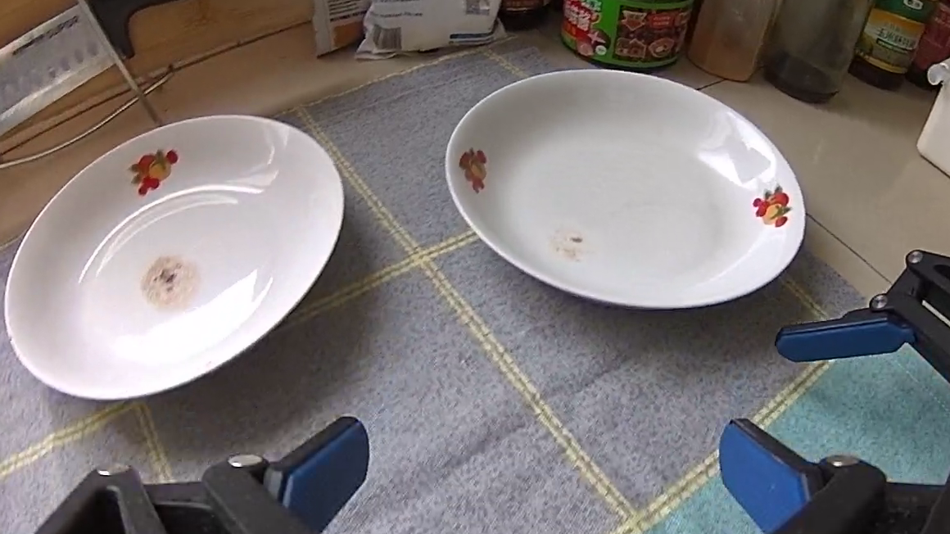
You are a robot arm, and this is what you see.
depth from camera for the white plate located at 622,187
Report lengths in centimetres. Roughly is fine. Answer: roughly 33 cm
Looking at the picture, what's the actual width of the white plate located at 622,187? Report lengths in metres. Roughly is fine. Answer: roughly 0.18 m
